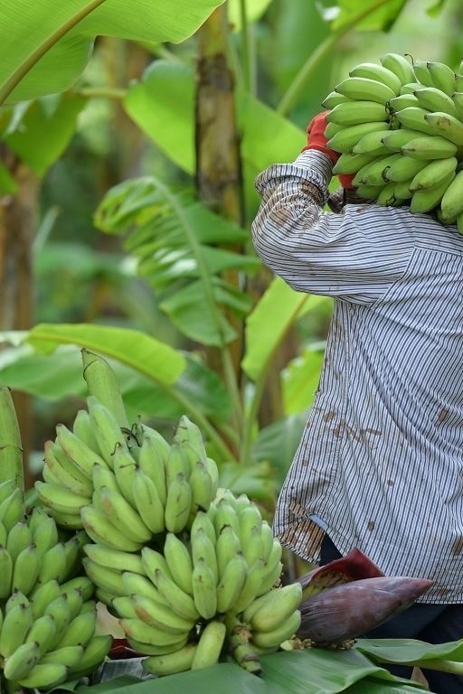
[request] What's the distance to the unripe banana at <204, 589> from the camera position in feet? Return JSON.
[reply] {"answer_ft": 8.2}
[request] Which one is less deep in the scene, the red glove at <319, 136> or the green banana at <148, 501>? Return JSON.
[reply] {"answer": "green banana"}
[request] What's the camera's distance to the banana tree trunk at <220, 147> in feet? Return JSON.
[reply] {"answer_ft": 15.4}
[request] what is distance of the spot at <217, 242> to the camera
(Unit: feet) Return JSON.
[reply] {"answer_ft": 15.7}
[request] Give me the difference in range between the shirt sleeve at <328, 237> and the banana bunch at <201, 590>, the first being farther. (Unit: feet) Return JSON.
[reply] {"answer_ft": 1.5}
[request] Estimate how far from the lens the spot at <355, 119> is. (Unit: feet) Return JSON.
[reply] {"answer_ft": 9.9}
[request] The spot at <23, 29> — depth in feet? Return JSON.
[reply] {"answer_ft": 10.4}
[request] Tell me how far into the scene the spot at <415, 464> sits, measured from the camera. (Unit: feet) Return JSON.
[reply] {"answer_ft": 9.9}
